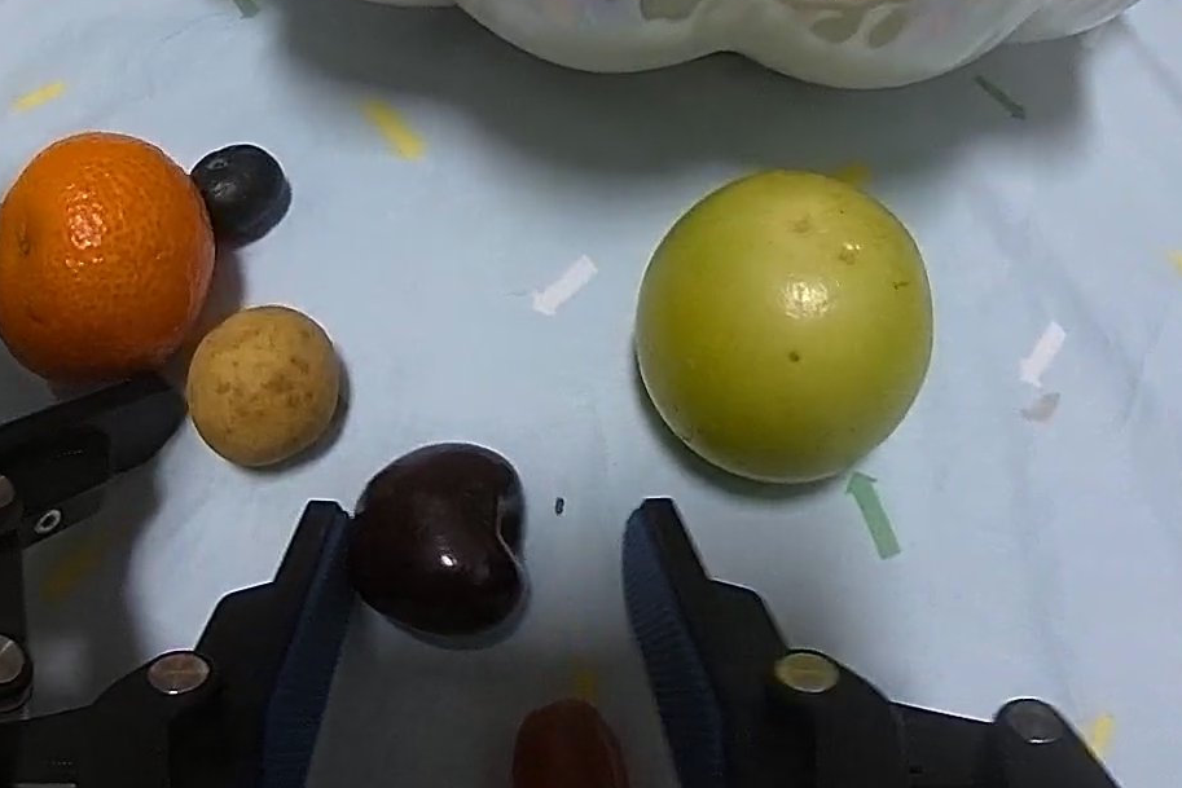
**Question:** If someone said the green apple is to the right of the dark cherry at pixel (442, 516) in this photo, would they be wrong?
**Answer:** no

**Question:** In a horizontally flipped copy of this photo, is the dark cherry at pixel (442, 516) to the right or left of the green apple?
**Answer:** right

**Question:** In pixel coordinates where y counts downward from the top row, which of the green apple or the dark cherry at pixel (442, 516) has the smaller y value?
**Answer:** the green apple

**Question:** From which side should air be blown at the pale blue patterned cloth at pixel (1138, 505) to move it toward the photo's middle, right or left?
**Answer:** right

